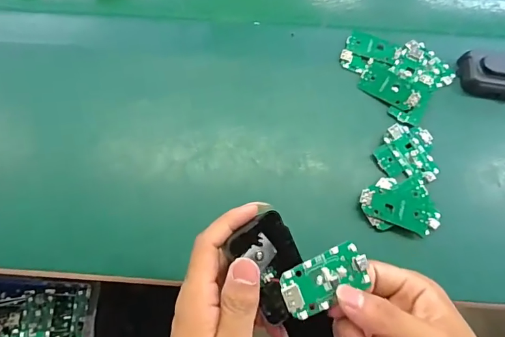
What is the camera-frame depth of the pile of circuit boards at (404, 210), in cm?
37.9
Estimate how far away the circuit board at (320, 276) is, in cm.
25.7
